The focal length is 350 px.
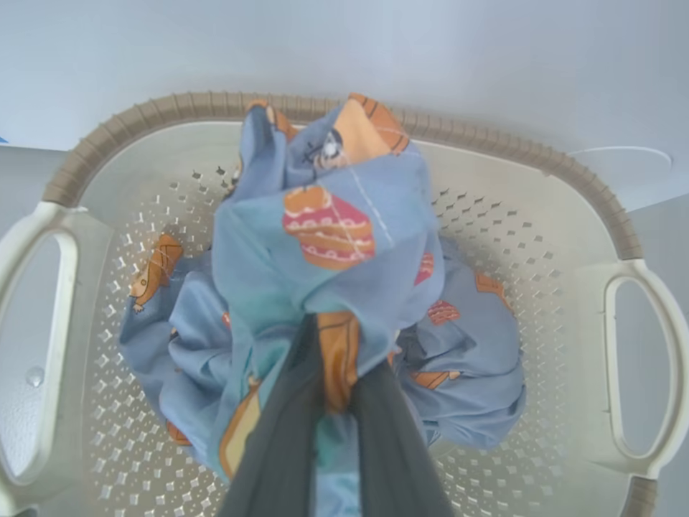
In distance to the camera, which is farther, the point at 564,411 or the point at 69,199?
the point at 564,411

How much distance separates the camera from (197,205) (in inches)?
7.68

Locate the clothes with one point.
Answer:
(318, 238)

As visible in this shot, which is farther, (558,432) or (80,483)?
(558,432)

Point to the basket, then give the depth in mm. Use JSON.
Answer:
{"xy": [533, 157], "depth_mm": 189}

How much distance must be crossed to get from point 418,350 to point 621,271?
0.127 m

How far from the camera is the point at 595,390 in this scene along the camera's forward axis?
0.673 feet

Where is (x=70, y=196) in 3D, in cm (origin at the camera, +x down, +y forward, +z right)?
(-2.6, 14.6, -11.4)

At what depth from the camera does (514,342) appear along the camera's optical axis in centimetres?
23.5

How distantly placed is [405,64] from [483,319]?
16.8 centimetres

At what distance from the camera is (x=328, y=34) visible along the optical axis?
12.1cm

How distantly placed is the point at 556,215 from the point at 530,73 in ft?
0.333

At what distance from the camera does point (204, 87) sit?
0.148 meters

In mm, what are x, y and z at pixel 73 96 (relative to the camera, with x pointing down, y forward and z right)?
(-72, 154, -121)

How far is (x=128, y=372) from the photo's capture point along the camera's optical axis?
18.2 centimetres

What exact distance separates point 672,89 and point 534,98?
57mm

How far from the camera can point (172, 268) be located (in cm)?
20.5

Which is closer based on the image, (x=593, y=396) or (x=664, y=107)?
(x=664, y=107)

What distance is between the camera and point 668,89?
0.143 m
